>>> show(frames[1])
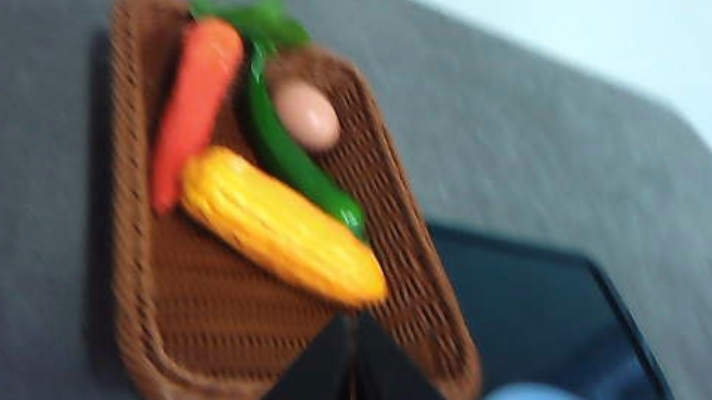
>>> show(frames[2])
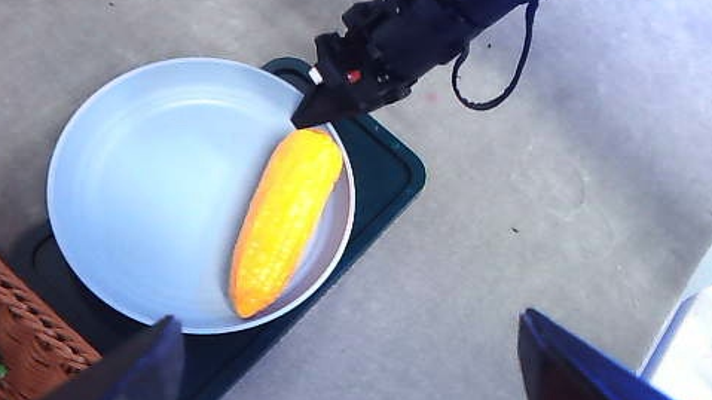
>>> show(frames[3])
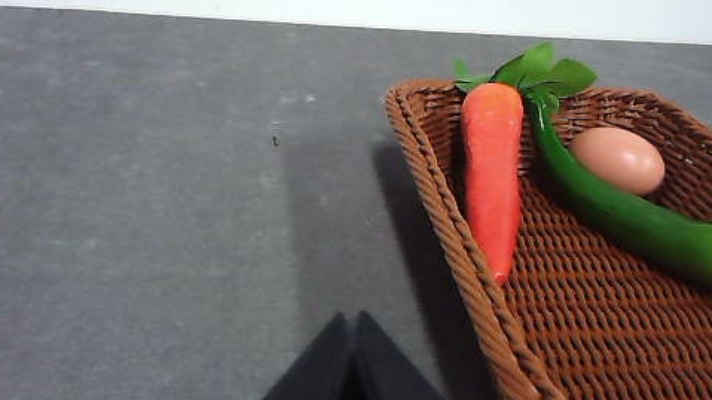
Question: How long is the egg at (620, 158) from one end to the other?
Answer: approximately 2.2 inches

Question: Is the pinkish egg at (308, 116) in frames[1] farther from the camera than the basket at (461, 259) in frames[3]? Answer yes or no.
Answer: yes

